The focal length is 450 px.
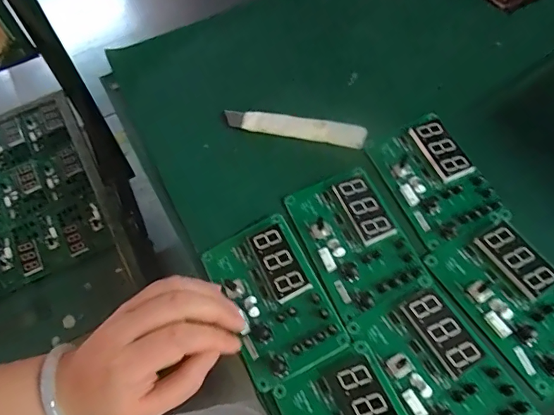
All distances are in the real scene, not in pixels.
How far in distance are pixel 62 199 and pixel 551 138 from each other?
0.76 metres

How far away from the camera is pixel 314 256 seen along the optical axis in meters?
0.36

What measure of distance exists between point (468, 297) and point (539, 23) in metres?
0.33

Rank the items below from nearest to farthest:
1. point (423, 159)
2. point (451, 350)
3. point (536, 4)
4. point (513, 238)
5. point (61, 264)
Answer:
1. point (451, 350)
2. point (513, 238)
3. point (423, 159)
4. point (536, 4)
5. point (61, 264)

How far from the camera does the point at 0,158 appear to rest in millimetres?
878

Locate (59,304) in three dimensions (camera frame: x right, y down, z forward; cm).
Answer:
(-35.6, 15.9, 73.2)

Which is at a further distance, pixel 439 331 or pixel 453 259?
pixel 453 259

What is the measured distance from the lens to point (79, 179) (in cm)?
83.8

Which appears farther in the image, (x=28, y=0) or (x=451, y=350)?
(x=28, y=0)

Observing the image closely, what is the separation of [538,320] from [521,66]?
26.5 centimetres

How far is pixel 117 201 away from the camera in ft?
2.71

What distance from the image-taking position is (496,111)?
0.44 metres

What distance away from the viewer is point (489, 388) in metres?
0.31

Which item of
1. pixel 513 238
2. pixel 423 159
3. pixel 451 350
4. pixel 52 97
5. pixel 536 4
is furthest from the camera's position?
pixel 52 97

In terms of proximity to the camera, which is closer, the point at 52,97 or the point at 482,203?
the point at 482,203

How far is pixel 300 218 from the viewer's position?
0.38 metres

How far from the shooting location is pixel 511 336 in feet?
1.06

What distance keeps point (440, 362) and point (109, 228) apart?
2.048ft

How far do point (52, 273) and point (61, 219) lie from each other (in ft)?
0.33

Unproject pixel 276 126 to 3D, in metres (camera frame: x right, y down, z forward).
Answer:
(0.000, -0.078, 0.431)

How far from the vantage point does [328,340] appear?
1.081 ft

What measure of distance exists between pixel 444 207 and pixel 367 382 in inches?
6.31

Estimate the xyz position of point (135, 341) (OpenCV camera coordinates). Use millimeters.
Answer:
(-89, 85, 283)
